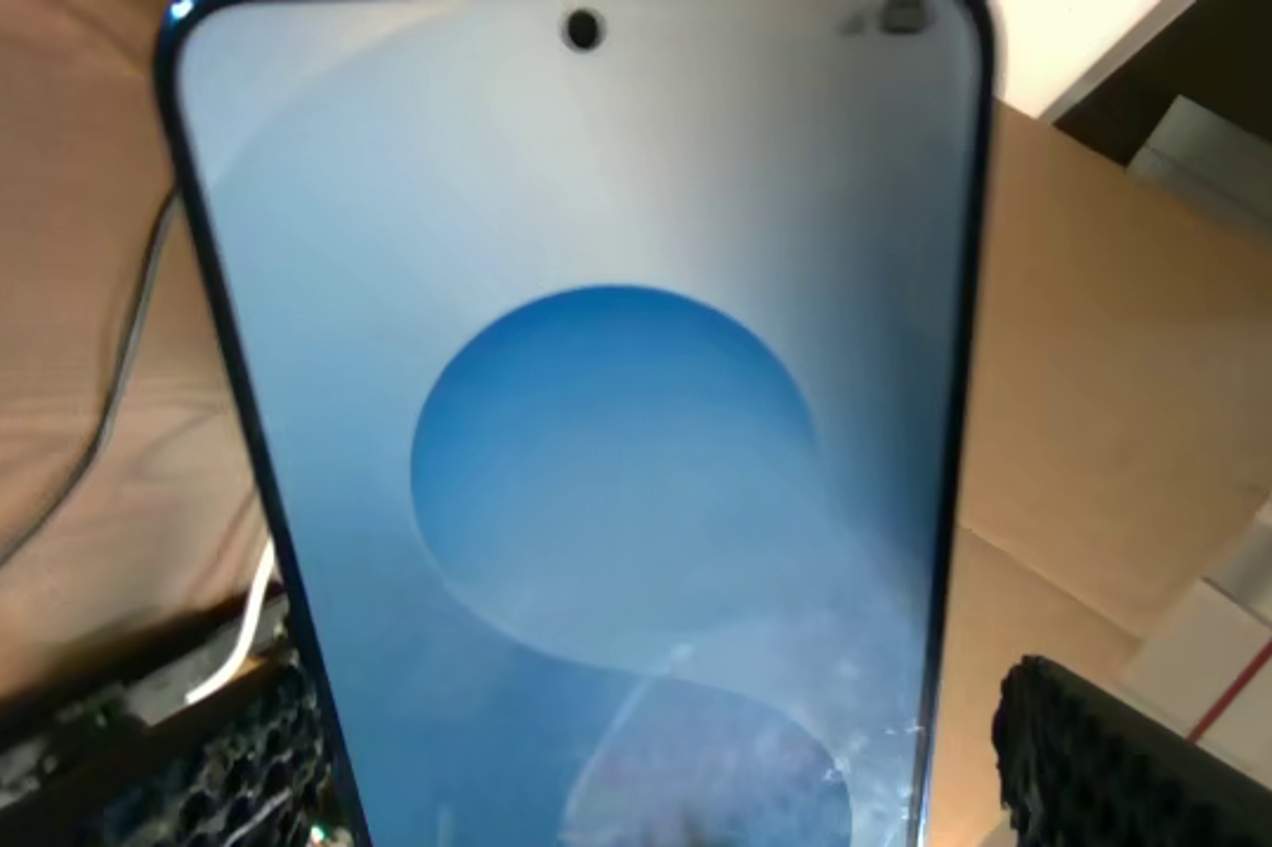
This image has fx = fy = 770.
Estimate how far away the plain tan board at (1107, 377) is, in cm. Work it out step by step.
True size ≈ 39.0 cm
Edge pixels: (1012, 554), (1196, 216)
Size in pixels = √((1196 - 1012)² + (554 - 216)²) = 385 px
Distance from the camera = focal length · true size / size in pixels = 770 · 39.0 / 385 = 78.0 cm
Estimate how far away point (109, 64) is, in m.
0.288
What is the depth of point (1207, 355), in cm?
77.0
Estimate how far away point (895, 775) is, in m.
0.096
